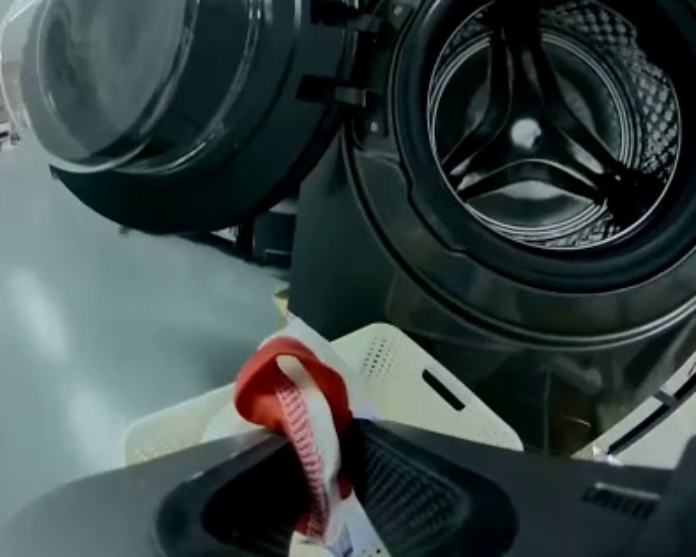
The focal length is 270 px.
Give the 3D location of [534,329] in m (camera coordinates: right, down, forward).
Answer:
(0.238, 0.064, 0.304)

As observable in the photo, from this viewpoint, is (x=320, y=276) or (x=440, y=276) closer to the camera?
(x=440, y=276)

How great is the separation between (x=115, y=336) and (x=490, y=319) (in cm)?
65.5

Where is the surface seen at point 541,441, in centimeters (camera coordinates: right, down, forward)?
(32.7, 26.6, 35.4)

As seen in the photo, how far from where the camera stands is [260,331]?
523mm

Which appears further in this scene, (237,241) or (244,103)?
(237,241)

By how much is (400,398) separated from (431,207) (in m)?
0.27

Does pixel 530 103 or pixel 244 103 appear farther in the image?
pixel 530 103

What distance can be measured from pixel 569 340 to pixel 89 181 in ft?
2.26

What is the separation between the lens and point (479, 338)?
0.34 meters

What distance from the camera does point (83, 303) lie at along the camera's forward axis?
451mm

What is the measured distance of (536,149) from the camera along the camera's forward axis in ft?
1.79

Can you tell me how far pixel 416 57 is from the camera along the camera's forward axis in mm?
238

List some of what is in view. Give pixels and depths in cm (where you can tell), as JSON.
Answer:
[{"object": "drum", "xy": [552, 121], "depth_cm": 49.3}, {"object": "red-and-white cloth", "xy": [302, 423], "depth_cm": 8.7}, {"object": "washing machine", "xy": [566, 181]}]

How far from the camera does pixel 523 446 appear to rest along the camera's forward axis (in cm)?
37.4

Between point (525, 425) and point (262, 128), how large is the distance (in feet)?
1.81

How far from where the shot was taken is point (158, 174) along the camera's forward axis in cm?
27.2

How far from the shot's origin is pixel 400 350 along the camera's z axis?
14.66 inches
